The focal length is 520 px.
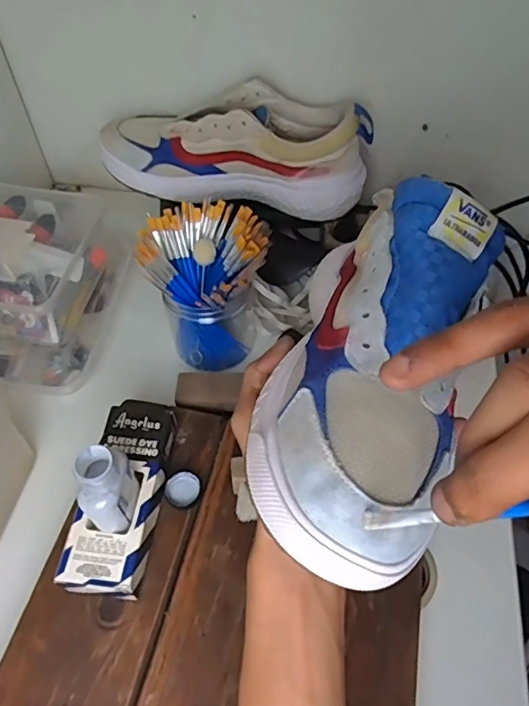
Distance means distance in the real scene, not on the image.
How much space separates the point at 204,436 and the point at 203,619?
0.147 meters

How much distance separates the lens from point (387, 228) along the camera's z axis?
0.933 ft

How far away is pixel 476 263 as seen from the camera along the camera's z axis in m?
0.278

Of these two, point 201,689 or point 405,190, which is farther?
point 201,689

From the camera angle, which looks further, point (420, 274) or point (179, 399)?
point (179, 399)

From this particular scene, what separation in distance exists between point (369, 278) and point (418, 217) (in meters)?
0.041

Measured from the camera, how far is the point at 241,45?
0.579 m

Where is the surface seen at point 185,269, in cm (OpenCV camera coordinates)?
(-7.7, -8.2, 50.6)

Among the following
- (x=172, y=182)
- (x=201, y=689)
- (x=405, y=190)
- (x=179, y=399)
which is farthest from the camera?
(x=172, y=182)

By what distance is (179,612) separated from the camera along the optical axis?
0.382m

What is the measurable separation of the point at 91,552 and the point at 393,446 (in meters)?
0.251

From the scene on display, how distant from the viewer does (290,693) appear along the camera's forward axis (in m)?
0.257

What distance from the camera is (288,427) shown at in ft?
0.787

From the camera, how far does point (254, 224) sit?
0.476m

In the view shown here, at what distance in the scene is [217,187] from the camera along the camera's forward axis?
0.576 meters

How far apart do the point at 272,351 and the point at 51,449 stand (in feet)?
0.948

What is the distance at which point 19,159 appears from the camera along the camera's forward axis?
667mm

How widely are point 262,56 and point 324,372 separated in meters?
0.472

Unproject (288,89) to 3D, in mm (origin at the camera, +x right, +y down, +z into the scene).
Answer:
(28, -306, 605)

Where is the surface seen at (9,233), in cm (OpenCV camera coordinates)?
(-25.1, -11.7, 51.2)

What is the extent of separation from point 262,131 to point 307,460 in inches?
15.70

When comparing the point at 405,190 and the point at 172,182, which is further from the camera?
the point at 172,182

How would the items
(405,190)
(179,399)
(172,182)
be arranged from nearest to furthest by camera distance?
(405,190), (179,399), (172,182)
